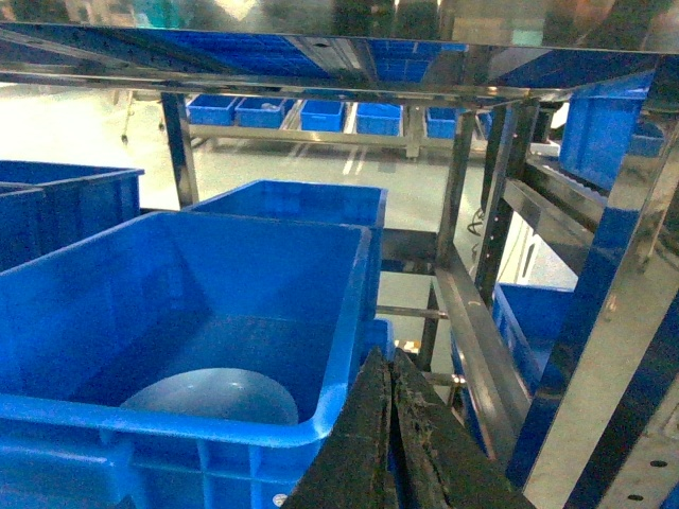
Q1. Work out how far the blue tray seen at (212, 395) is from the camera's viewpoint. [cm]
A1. 48.4 centimetres.

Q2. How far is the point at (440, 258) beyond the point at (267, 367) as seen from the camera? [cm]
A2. 47.2 centimetres.

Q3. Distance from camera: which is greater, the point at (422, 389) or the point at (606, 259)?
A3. The point at (606, 259).

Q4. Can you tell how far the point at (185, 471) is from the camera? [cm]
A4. 21.9 centimetres.

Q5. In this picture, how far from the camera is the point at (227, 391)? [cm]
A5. 49.0 centimetres.

